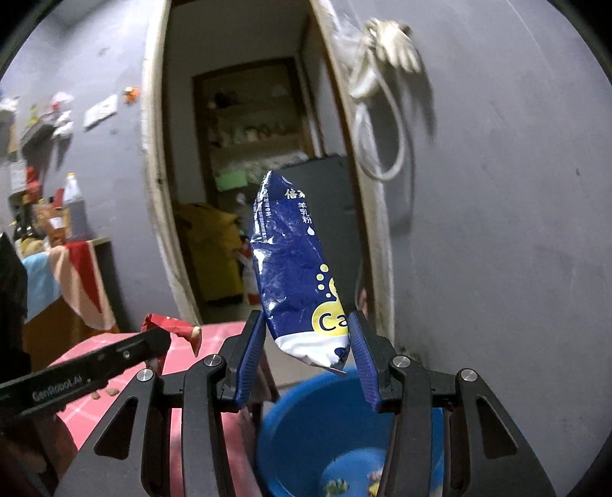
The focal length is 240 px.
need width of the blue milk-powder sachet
approx. 4.1 cm

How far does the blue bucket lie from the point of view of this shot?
approx. 34.3 cm

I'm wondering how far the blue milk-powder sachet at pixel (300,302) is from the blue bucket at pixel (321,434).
approx. 37.9 cm

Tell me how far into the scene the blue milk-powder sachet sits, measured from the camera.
approx. 12.4 cm

